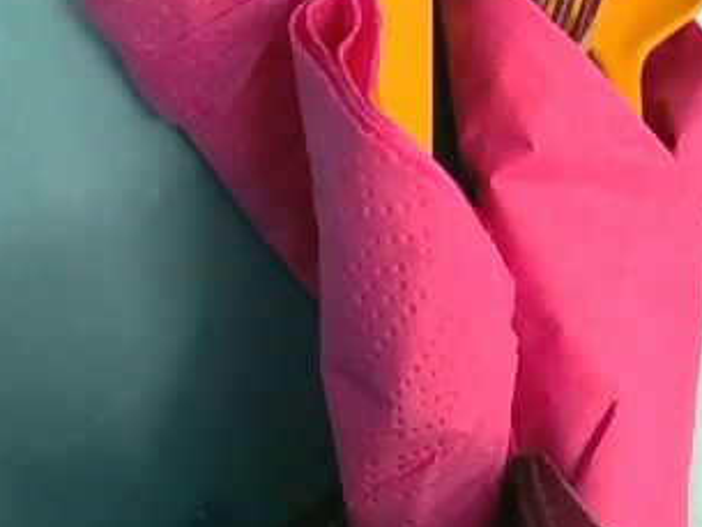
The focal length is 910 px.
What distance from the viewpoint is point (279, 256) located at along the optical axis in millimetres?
130

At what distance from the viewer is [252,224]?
0.132 m

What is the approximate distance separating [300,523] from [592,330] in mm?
56

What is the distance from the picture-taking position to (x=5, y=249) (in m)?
0.111

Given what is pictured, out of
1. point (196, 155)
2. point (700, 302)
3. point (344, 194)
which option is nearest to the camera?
point (344, 194)

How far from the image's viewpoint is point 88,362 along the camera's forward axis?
4.66 inches

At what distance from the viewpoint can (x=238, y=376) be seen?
0.435 feet

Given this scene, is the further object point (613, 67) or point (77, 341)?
point (613, 67)

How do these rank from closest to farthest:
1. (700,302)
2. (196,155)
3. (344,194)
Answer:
(344,194) < (196,155) < (700,302)

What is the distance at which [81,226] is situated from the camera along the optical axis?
0.383ft

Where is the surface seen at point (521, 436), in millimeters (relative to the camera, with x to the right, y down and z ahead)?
(27, 27, 138)

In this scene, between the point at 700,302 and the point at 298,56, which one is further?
the point at 700,302

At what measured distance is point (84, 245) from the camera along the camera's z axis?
117 mm

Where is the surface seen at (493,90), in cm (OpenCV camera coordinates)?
(2.0, -2.4, 12.7)

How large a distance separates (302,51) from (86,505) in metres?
0.063

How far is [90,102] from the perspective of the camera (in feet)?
0.382

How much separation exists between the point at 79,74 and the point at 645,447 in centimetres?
10.3

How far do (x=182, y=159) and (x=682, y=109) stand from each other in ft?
0.282

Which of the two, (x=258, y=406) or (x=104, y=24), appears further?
(x=258, y=406)

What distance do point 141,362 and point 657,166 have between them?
83mm

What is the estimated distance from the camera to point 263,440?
0.447 feet

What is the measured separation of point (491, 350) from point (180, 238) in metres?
0.045

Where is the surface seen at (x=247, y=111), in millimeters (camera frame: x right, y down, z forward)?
(-12, -18, 115)
